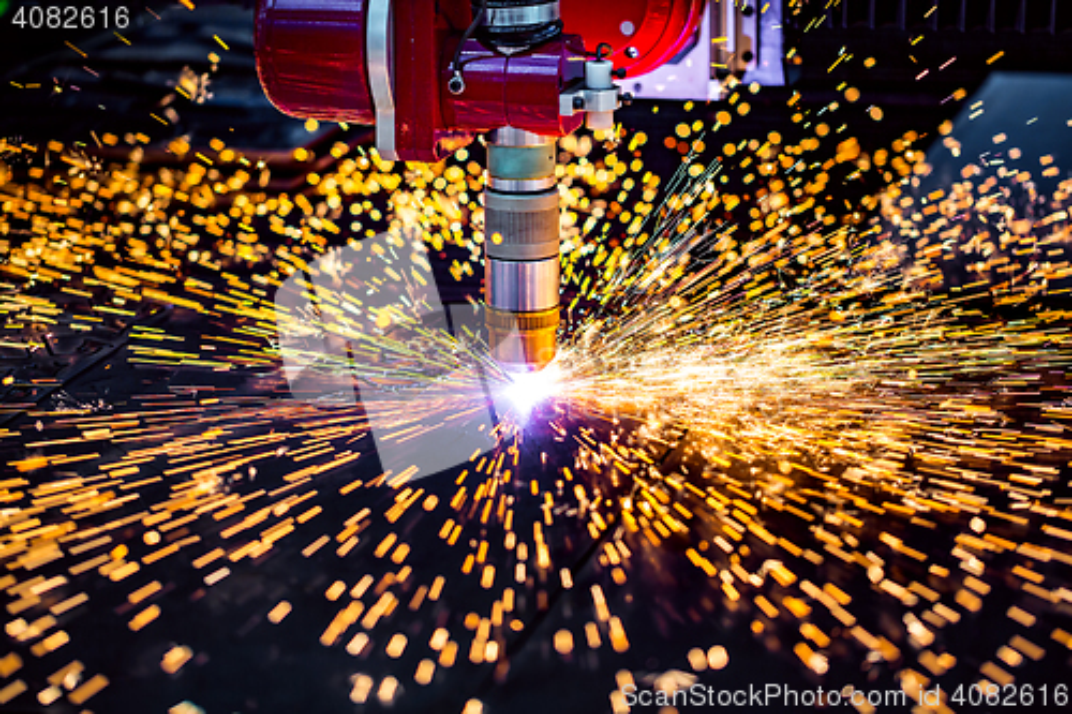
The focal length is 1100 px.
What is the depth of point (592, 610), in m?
0.745
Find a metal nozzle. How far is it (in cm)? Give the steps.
Location: (522, 249)
Endpoints: (519, 129), (524, 367)
Size in pixels = sqrt((524 - 519)^2 + (367 - 129)^2) = 238 px
Real size: about 16.5 cm
Distance = focal length * real size / size in pixels = 1100 * 16.5 / 238 = 76.3 cm
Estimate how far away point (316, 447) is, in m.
0.945
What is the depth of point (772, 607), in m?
0.744
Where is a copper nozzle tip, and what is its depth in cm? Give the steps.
Location: (524, 337)
Endpoints: (489, 335), (556, 341)
Size in pixels = sqrt((556 - 489)^2 + (341 - 335)^2) = 67 px
Real size: about 4.8 cm
Distance = focal length * real size / size in pixels = 1100 * 4.8 / 67 = 78.8 cm
